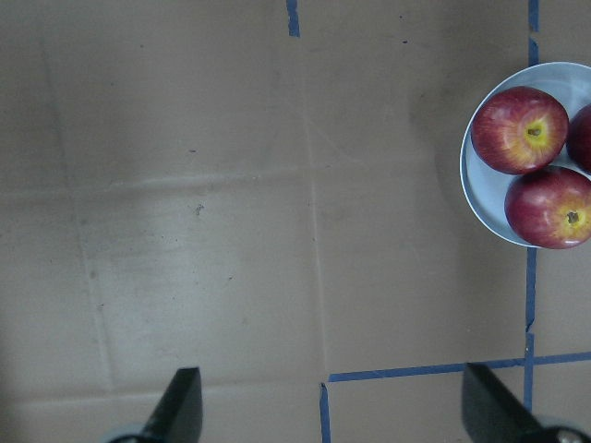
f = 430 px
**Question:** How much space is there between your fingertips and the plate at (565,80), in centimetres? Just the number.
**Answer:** 41.7

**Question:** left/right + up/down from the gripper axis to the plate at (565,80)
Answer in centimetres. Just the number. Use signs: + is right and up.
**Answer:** [25.3, 16.7]

